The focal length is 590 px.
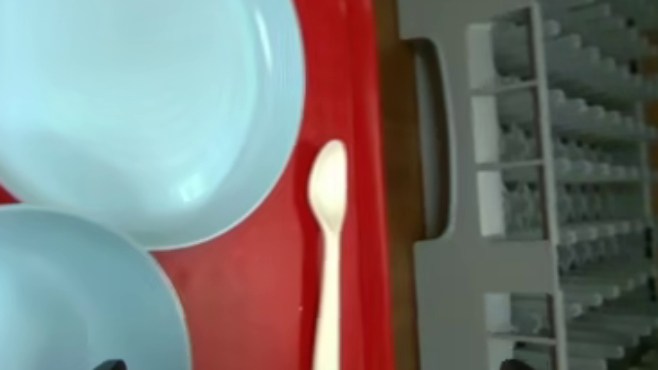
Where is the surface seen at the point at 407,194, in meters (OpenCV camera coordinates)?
(0.058, 0.007, 0.433)

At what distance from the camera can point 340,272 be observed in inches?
14.28

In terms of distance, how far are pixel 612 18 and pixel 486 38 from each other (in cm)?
23.6

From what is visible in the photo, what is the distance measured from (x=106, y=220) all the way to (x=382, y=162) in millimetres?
192

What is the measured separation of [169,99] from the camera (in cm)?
27.4

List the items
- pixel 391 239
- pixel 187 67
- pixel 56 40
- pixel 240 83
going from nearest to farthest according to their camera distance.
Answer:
pixel 56 40
pixel 187 67
pixel 240 83
pixel 391 239

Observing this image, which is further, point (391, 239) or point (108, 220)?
point (391, 239)

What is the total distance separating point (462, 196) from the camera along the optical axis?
16.14 inches

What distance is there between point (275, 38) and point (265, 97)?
0.033 metres

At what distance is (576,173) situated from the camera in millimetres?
544

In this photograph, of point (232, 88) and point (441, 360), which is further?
point (441, 360)

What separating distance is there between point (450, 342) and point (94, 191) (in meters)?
0.274

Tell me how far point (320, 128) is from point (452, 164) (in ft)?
0.359

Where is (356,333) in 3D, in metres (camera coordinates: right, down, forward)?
(0.018, 0.094, 0.370)

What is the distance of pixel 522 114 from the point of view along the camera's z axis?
0.397 m

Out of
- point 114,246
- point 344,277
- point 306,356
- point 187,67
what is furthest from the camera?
point 344,277

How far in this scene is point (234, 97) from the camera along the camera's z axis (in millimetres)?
304

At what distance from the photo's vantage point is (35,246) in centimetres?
20.3

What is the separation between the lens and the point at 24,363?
0.699ft

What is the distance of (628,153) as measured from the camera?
28.29 inches

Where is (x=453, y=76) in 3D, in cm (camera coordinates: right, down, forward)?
(8.9, -7.7, 41.5)

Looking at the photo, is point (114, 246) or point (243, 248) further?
point (243, 248)

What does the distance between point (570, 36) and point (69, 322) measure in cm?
41.6
